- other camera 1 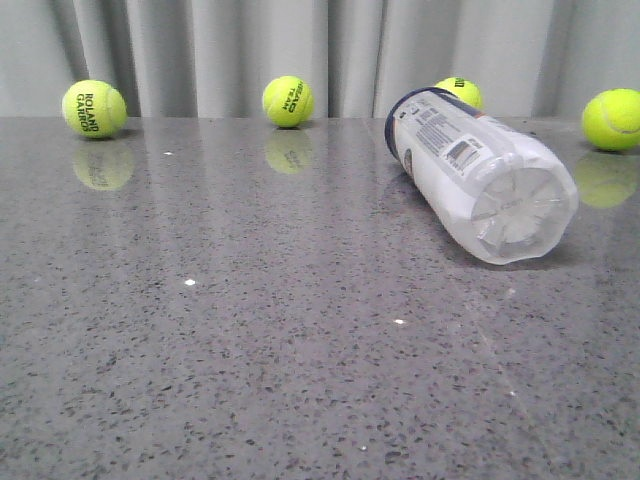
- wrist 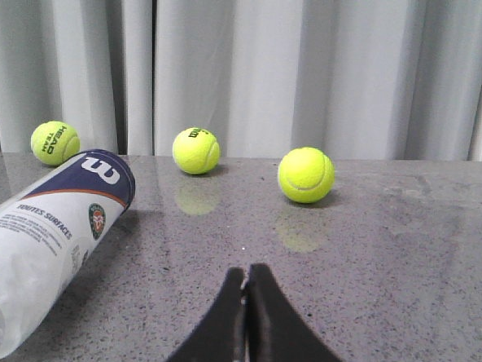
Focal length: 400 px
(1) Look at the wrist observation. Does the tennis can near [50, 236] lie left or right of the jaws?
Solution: left
